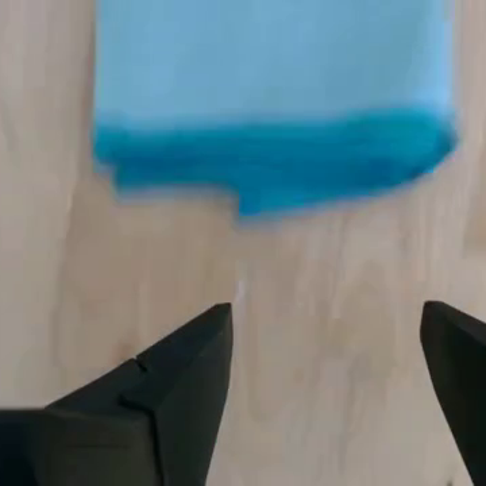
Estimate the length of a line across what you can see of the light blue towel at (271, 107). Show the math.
Actual size ≈ 12.6 cm
Opposite edges: (95, 107), (452, 107)
Apparent size = 452 − 95 = 357 px
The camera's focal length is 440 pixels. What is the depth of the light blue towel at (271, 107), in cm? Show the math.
Distance from the camera = focal length × actual size ÷ apparent size = 440 × 12.6 ÷ 357 = 15.5 cm
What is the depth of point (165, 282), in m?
0.15
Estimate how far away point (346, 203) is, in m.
0.16
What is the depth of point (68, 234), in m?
0.14
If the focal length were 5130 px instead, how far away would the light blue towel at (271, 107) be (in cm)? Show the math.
Distance from the camera = focal length × actual size ÷ apparent size = 5130 × 12.6 ÷ 357 = 181.1 cm
